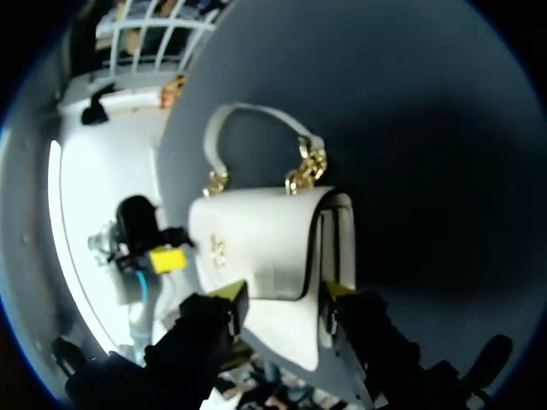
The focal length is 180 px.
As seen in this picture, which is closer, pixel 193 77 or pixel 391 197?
pixel 391 197

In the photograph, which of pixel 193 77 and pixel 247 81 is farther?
pixel 193 77

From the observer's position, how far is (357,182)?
110mm

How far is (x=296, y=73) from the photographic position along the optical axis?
11.8cm

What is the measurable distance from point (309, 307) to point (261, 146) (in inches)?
5.63

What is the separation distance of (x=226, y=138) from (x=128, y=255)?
0.749 feet

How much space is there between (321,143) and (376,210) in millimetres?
58

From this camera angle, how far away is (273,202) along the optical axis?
0.354ft

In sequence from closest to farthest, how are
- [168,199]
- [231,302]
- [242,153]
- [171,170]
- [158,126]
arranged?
[231,302] → [242,153] → [171,170] → [168,199] → [158,126]

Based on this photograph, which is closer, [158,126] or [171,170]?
[171,170]

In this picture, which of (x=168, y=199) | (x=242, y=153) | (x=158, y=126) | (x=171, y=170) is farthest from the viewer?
(x=158, y=126)

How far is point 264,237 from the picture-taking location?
0.10 metres

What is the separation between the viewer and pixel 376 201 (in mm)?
103

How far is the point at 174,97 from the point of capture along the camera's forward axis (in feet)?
7.37

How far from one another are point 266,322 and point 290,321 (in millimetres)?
32

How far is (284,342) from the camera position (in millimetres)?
115

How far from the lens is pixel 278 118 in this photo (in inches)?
5.64

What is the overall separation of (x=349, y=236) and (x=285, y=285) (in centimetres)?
5.2

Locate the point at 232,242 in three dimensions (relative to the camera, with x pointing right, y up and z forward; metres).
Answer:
(-0.038, -0.022, 0.134)

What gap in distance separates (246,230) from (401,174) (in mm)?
103

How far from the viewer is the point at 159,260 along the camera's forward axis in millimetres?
161

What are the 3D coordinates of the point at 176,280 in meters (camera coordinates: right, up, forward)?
(-1.631, -1.047, 2.333)

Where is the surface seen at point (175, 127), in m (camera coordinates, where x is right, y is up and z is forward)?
(-0.285, 0.228, 0.388)
